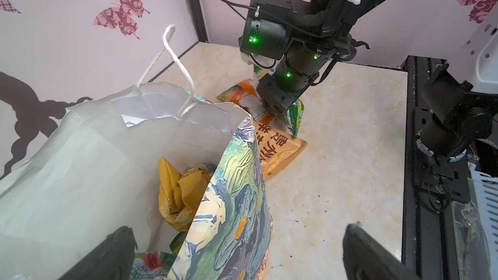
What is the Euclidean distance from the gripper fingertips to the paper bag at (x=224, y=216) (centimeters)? Around 5.0 centimeters, I'd say.
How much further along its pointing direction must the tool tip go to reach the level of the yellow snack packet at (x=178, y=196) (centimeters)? I'd say 14.5 centimeters.
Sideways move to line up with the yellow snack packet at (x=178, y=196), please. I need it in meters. Something like 0.072 meters to the left.
